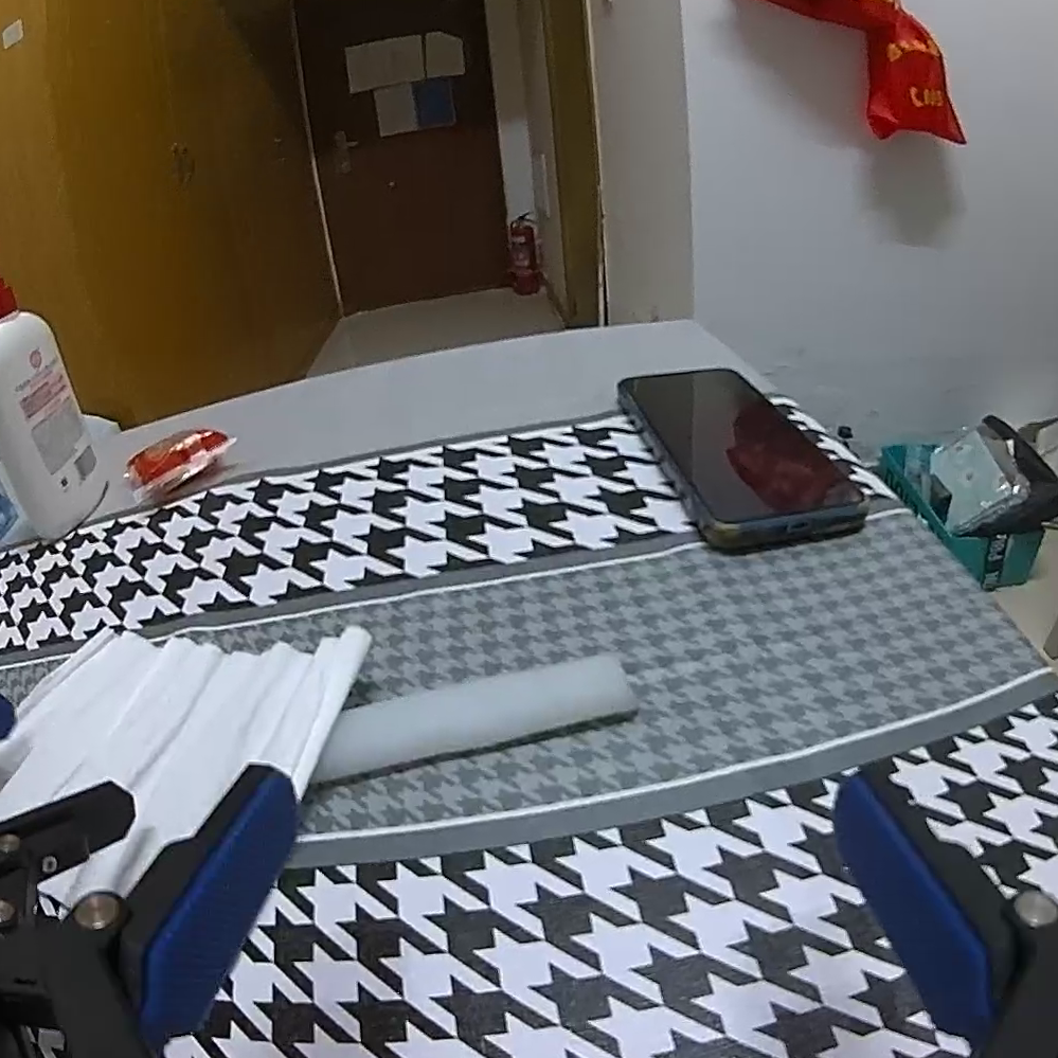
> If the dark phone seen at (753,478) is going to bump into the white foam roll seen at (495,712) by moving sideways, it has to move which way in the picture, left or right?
Left
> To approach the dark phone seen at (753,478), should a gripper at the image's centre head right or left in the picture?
Right
